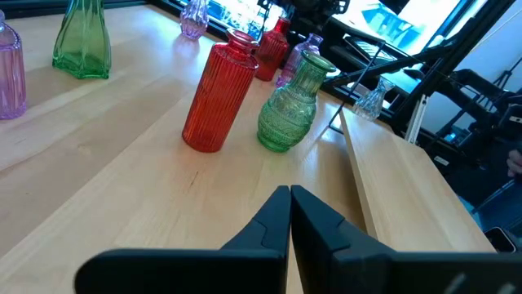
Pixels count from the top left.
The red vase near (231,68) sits 18.2 centimetres from the gripper's fingertips.
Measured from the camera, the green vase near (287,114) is 34.5 centimetres away.
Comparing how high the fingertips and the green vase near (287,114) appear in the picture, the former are lower.
